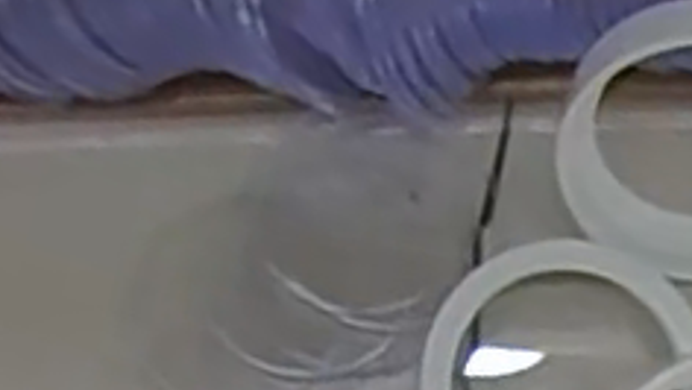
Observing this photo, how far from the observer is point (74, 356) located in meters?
0.33

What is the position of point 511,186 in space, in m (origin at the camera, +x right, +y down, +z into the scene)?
(0.033, -0.002, 0.333)

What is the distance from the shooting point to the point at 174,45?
31.8 cm

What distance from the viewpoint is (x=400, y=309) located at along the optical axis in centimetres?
32.5

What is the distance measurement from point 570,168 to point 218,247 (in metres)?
0.07

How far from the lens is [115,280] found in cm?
33.1

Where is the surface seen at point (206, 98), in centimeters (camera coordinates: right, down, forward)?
(-2.8, -1.9, 34.7)

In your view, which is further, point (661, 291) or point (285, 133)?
point (285, 133)

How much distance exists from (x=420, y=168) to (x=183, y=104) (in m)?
0.05

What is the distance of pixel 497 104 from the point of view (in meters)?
0.34

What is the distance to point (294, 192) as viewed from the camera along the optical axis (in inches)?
13.23

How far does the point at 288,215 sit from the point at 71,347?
0.05m

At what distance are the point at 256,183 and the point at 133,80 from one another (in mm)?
32

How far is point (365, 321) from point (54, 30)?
7.8cm

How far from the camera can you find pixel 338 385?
0.32 m

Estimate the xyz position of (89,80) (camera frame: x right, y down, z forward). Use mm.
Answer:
(-47, -21, 323)

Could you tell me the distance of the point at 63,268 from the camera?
1.089ft

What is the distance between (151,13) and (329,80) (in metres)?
0.04

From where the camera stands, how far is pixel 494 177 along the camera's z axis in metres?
0.33
